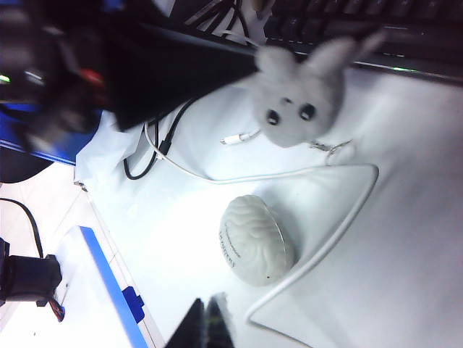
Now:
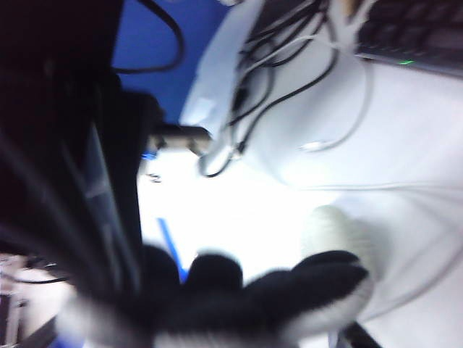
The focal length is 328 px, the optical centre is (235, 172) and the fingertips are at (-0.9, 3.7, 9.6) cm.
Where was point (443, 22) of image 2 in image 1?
[337, 14]
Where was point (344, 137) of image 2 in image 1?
[261, 128]
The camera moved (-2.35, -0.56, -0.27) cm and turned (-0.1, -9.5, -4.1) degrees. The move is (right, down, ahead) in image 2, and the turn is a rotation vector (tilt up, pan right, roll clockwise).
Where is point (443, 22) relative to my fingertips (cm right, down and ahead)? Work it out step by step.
Same point in image 1: (337, 14)
Lens distortion: small
Without the rotation = (337, 14) rotated by (0.1, 9.5, 4.1) degrees = (413, 12)
Shift in x = 413 - 443 = -30 px
Pixels from centre = 413 - 235 = 178 px
Depth = (focal length · move right - pixels from centre · move ahead) / shift = (328 · (-2.35) - 178 · (-0.27)) / (-30) = (-770.8 - (-48.06)) / (-30) = -722.74 / (-30) = 24.1 cm
Right of the camera = (x - centre x) · depth / focal length = (443 - 235) · 24.1 / 328 = 15.3 cm
Down from the camera = (y - centre y) · depth / focal length = (22 - 172) · 24.1 / 328 = -11.0 cm
From the fingertips = (right, down, depth) - fingertips = (15.3, -11.0, 24.1) - (-0.9, 3.7, 9.6) = (16.2, -14.7, 14.5) cm
Between the fingers? no
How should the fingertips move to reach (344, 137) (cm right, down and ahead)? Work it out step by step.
Same point in image 1: (261, 128)
Lens distortion: small
Without the rotation = (261, 128) rotated by (0.1, 9.5, 4.1) degrees = (320, 130)
Shift in x = 320 - 344 = -24 px
Pixels from centre = 320 - 235 = 85 px
Depth = (focal length · move right - pixels from centre · move ahead) / shift = (328 · (-2.35) - 85 · (-0.27)) / (-24) = (-770.8 - (-22.95)) / (-24) = -747.85 / (-24) = 31.2 cm
Right of the camera = (x - centre x) · depth / focal length = (344 - 235) · 31.2 / 328 = 10.4 cm
Down from the camera = (y - centre y) · depth / focal length = (137 - 172) · 31.2 / 328 = -3.3 cm
From the fingertips = (right, down, depth) - fingertips = (10.4, -3.3, 31.2) - (-0.9, 3.7, 9.6) = (11.3, -7.0, 21.6) cm
Between the fingers? no
